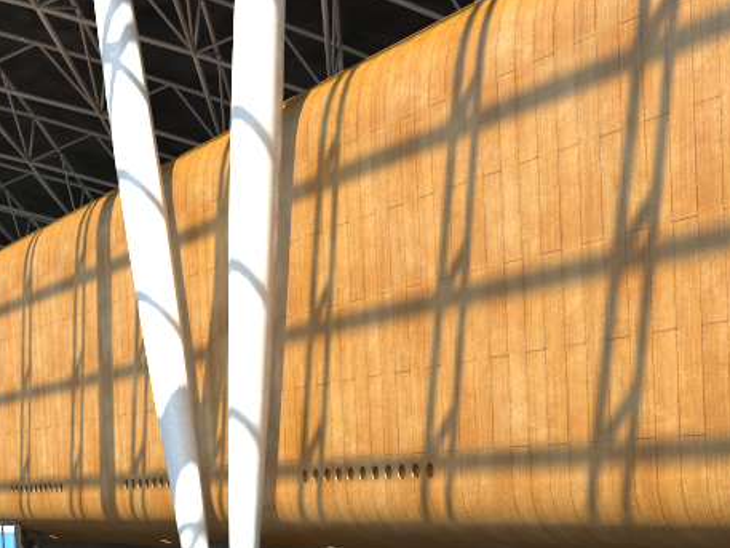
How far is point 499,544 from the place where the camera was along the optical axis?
1401 centimetres

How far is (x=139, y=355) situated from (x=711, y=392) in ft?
38.6

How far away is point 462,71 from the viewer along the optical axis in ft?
46.2

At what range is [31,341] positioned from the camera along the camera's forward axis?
82.9 feet

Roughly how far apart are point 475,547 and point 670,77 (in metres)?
5.65

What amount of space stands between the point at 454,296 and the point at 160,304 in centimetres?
619

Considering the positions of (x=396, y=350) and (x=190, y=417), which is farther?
(x=190, y=417)

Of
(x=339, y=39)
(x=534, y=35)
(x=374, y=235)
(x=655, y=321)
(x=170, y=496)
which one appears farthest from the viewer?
(x=339, y=39)

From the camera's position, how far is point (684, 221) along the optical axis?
1127 centimetres

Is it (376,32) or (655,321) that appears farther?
(376,32)

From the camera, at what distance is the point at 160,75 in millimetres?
44565

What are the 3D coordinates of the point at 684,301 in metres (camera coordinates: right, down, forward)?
(2.54, 0.20, 11.21)

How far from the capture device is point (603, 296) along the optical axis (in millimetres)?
12071

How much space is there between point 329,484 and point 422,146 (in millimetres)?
4037

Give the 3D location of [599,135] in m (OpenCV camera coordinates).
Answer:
(2.00, -1.16, 12.24)

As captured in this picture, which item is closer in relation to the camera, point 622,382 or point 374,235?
point 622,382

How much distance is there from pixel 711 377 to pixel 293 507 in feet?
23.7

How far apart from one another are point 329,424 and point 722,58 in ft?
22.4

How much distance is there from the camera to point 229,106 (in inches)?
1821

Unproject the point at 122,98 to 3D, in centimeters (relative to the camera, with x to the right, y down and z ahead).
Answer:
(-323, -229, 1994)

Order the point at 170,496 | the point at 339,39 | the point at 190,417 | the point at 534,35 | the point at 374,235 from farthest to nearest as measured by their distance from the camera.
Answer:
the point at 339,39 > the point at 170,496 > the point at 190,417 > the point at 374,235 > the point at 534,35

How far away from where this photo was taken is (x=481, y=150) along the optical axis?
13.7 m

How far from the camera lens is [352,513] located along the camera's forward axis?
51.4 ft
